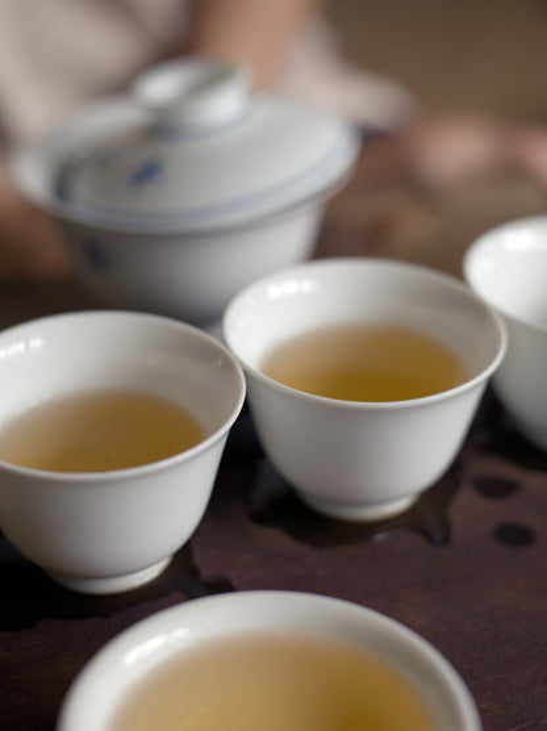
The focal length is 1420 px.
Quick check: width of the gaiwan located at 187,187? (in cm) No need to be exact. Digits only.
9
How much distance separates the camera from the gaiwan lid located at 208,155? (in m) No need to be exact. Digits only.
0.37
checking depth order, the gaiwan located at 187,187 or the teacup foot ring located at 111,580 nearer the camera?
teacup foot ring
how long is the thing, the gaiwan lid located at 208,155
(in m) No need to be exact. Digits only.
0.08
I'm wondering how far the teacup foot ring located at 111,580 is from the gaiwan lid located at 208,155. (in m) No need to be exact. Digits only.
0.13
